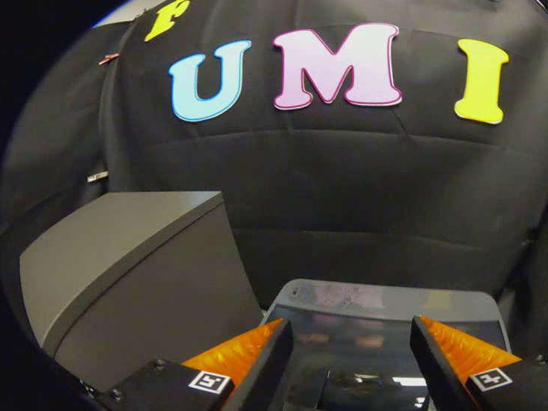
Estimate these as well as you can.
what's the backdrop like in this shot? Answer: It's a dark, wrinkled cloth hung up behind everything, with big colorful letters on it.
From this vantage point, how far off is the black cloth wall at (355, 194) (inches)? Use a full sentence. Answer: From the viewpoint of this photo, the black cloth wall at (355, 194) is 21.2 in away.
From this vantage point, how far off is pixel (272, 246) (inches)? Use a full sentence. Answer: In this image, the depth of pixel (272, 246) is roughly 27.5 in.
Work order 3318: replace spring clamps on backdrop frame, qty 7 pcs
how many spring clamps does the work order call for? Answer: It calls for 7 pcs.
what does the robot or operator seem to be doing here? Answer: The gripper is held open over a dark tray-like object, but the exact task isn't clear.
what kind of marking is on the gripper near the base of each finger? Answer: a black and white square fiducial tag
